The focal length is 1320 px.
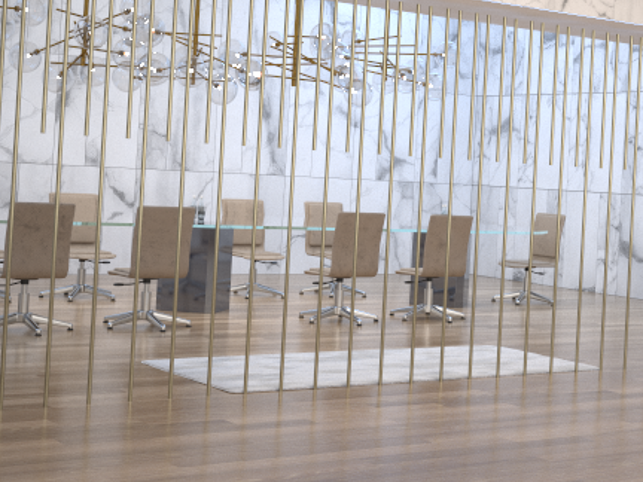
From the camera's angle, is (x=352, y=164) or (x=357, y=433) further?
(x=352, y=164)

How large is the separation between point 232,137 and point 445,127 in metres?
3.27

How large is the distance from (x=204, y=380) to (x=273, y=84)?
8784 millimetres

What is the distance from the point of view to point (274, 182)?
16817 millimetres

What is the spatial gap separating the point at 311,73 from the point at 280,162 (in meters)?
1.23

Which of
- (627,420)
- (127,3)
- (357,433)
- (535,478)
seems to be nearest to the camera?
(535,478)

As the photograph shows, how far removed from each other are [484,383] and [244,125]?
2.39 m

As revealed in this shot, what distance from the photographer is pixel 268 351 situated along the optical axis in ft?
32.2

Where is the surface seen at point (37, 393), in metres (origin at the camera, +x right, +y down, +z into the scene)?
(-1.59, 0.85, 7.76)

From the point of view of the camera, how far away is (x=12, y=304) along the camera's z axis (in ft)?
40.3

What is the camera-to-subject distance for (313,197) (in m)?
17.1

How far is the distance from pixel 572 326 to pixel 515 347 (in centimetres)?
186

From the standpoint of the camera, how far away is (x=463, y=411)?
25.1 ft

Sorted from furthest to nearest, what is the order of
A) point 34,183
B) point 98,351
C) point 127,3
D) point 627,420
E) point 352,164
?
point 352,164
point 34,183
point 127,3
point 98,351
point 627,420

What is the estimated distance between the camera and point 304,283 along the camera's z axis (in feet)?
51.7

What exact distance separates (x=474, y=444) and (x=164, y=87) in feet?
32.9

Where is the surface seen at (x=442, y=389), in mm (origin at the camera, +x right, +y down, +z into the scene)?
(773, 938, 8421)

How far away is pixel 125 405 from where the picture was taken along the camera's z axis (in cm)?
749

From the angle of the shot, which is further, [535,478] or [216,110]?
[216,110]

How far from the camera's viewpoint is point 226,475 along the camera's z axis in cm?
590

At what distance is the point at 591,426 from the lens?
733cm

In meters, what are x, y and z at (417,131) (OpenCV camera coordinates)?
(1.30, -1.49, 17.89)

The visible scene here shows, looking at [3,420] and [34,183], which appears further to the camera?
[34,183]
